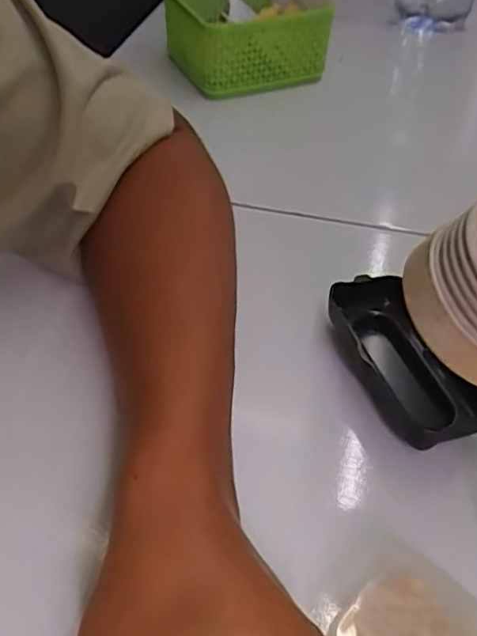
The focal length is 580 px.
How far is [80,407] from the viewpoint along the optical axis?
1.014 feet

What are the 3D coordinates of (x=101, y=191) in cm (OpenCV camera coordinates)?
(-7.3, -6.6, 30.8)

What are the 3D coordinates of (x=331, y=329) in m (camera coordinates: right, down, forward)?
(0.055, 0.008, 0.344)

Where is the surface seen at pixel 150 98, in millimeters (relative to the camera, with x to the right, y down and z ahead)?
(-51, -124, 338)

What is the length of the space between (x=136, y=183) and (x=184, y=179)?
2.9cm

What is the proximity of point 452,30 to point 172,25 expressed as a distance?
34.1 centimetres

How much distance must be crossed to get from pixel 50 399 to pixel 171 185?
0.446 feet

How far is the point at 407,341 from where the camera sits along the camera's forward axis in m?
0.339

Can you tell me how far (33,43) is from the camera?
0.910ft

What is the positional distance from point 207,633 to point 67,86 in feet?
0.819

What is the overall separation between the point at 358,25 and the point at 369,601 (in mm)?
750

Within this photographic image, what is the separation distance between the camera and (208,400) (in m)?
0.246

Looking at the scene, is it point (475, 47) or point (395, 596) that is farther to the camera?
point (475, 47)

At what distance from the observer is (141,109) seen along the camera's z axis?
0.326 meters

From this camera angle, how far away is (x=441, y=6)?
27.57 inches

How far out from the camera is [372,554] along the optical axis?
25.0 centimetres

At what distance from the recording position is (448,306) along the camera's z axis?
0.188 m

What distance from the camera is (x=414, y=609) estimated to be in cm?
22.9

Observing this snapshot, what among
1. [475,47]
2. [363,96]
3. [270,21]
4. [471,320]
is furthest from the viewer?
[363,96]

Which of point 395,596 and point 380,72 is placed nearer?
point 395,596

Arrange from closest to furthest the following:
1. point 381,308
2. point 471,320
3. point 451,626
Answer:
point 471,320, point 451,626, point 381,308

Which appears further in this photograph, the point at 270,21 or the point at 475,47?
the point at 475,47
